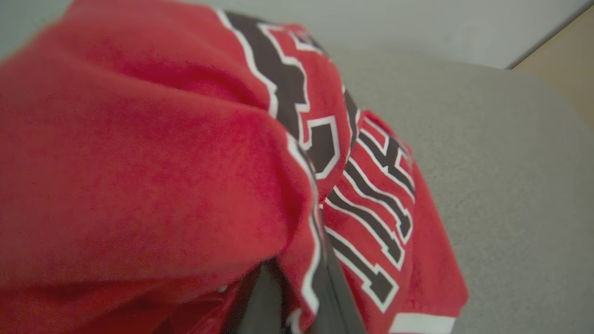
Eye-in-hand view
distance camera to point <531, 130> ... 9.4 inches.
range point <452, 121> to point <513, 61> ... 25.1 inches.
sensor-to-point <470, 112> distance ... 9.2 inches.
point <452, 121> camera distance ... 8.8 inches.
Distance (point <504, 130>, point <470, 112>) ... 1.6 inches.
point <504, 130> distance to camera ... 9.1 inches.
